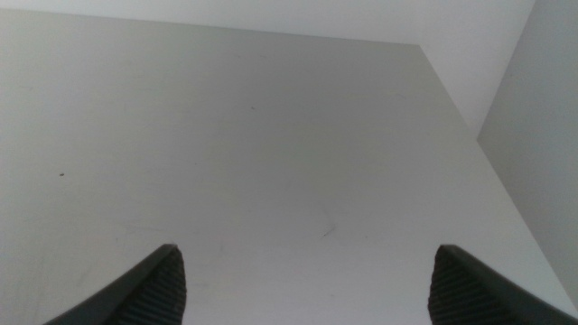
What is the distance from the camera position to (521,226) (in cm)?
33.6

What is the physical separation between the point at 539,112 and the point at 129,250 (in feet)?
1.820

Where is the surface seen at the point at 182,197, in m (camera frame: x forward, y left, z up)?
(0.322, 0.083, -0.028)

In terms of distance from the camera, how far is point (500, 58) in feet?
2.100

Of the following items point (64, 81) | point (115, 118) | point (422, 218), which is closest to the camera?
point (422, 218)

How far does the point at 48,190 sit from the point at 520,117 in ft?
2.012

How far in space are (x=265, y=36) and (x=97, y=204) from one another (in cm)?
38.1

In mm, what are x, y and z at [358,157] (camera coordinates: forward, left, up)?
(387, -66, 4)

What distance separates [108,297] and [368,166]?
1.029 ft

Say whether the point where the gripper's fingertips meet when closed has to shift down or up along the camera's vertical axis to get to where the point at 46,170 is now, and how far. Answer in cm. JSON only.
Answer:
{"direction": "up", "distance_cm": 2.5}

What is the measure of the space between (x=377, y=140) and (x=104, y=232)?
261 millimetres

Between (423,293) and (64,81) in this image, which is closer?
(423,293)

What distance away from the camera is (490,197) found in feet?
1.180

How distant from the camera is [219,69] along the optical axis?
505mm

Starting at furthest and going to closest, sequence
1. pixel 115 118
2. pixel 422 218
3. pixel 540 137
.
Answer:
pixel 540 137 > pixel 115 118 > pixel 422 218

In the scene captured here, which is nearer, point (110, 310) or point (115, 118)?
point (110, 310)

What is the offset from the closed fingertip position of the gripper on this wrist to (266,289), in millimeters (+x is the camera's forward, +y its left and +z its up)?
(145, 21, -51)

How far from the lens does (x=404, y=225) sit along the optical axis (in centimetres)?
32.2

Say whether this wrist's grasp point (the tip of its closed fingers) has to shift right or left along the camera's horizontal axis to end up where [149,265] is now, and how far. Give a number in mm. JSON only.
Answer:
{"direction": "left", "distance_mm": 40}

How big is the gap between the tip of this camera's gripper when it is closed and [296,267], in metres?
0.166

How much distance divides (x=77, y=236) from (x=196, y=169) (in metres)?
0.105

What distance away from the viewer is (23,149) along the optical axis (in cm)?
34.8

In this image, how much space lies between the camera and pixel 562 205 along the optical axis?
516mm

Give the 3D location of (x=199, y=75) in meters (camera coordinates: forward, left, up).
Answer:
(0.484, 0.106, 0.102)

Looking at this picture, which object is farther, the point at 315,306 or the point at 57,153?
the point at 57,153

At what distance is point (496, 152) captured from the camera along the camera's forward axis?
0.671 metres

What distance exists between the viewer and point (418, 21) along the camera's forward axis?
0.604 metres
